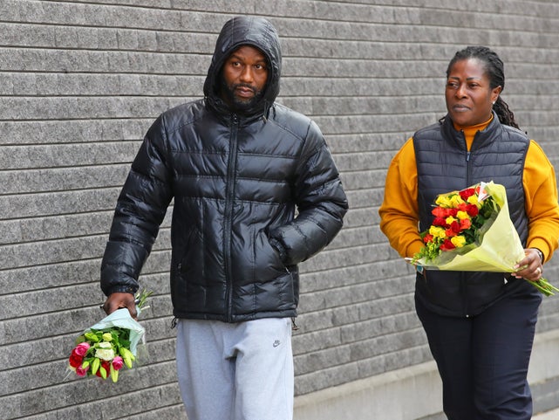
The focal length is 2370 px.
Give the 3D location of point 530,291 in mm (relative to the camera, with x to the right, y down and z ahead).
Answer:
(1212, 391, 11407)

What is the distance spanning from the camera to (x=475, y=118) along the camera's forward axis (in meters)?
11.3

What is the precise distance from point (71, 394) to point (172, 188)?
5.75 ft

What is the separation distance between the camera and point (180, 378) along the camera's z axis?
10198 millimetres

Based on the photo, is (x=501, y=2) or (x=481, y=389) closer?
(x=481, y=389)

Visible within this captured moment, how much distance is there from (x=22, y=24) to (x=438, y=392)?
585cm

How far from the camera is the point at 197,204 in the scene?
9.81m

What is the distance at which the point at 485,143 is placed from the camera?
11.4m

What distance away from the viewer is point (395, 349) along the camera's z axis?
51.4ft

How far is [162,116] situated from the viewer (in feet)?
33.4

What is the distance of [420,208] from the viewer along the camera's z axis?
1161 cm

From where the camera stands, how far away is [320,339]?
14.5 m

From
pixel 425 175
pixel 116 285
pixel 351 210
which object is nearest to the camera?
pixel 116 285

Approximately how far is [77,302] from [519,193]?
220 centimetres

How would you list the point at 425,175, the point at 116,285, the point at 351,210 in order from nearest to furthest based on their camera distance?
the point at 116,285
the point at 425,175
the point at 351,210

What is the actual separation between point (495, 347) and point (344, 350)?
12.1 feet

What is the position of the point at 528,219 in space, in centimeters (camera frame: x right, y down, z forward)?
(121, 5, 1156)

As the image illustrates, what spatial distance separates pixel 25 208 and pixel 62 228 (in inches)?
15.6

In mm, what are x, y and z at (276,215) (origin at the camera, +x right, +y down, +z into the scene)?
(-15, 22, 9969)

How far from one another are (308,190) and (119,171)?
203cm

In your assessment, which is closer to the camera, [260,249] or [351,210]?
[260,249]

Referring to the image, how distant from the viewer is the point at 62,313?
1137cm
